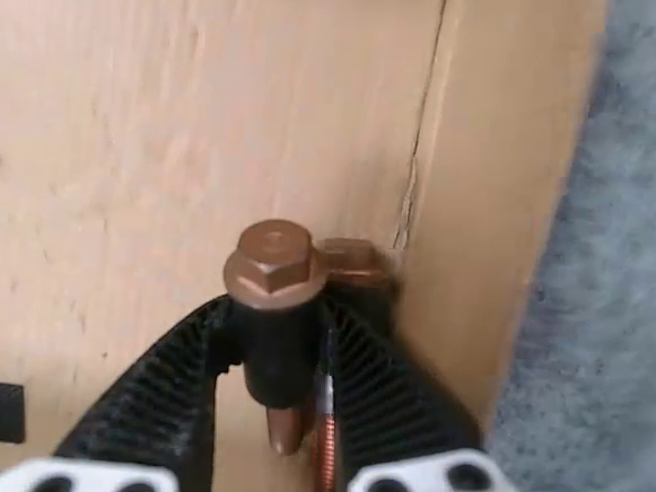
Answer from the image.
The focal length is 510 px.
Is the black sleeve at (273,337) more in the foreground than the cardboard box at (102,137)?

yes

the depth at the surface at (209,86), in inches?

About 5.4 in.

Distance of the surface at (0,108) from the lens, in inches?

5.4 in or so.

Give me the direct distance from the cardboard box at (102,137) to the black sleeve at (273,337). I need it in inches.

I get 3.0 in.

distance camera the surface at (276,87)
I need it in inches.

Somewhere near 5.4 in.

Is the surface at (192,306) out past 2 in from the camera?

yes

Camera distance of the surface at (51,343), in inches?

Estimated at 5.8 in.

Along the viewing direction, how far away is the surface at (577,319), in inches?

The depth is 5.8 in.

